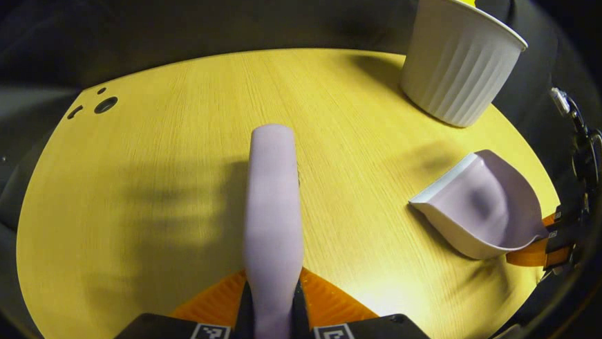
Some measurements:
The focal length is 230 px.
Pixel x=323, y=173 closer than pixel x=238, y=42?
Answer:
Yes
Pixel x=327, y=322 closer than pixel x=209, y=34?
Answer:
Yes
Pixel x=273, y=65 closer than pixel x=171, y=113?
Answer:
No
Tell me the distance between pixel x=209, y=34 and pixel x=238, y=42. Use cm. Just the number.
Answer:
6.2
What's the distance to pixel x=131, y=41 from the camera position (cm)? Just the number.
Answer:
24.9
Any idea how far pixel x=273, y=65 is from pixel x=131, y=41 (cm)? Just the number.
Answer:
28.4
